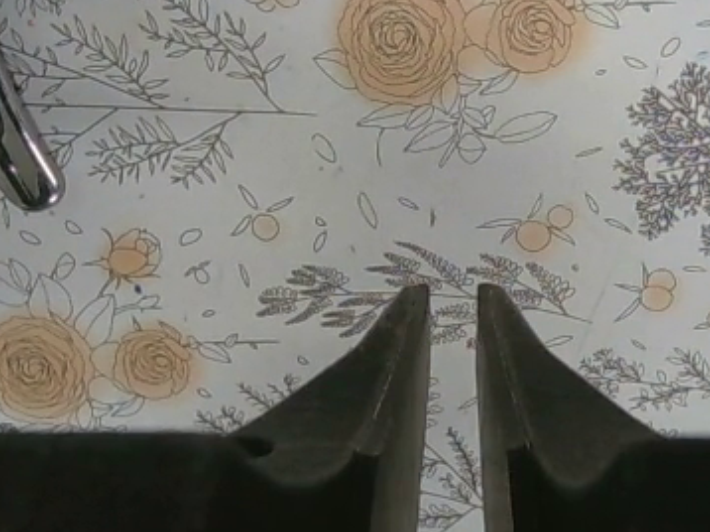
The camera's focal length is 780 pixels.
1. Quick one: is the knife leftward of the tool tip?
yes
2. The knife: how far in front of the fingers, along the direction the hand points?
3.6 inches
